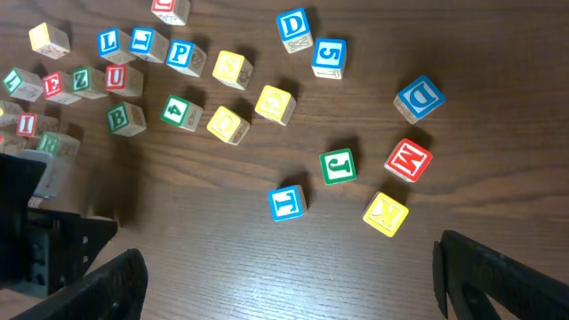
> Quick check: fingertips to the cube near (x=228, y=125), along the approach axis, how far? Answer in inches.
8.6
> my fingertips and the yellow block near (x=386, y=213): how far apart? Answer in inches.
7.5
> Does the cube near (x=228, y=125) appear on the left or right relative to the tool tip?
left
